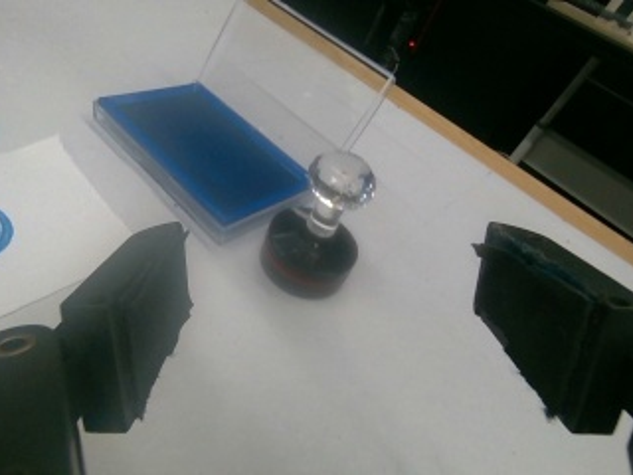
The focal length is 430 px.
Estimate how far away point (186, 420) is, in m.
0.174
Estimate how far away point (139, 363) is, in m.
0.072
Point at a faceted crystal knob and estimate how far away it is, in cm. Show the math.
Location: (341, 171)
Edges: (312, 193), (373, 195)
Apparent size = √((373 - 312)² + (195 - 193)²) = 61 px
Actual size ≈ 3.0 cm
Depth = focal length × actual size / apparent size = 430 × 3.0 / 61 = 21.1 cm
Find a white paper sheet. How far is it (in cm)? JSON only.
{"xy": [28, 183], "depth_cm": 23.5}
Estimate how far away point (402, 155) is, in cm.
39.2
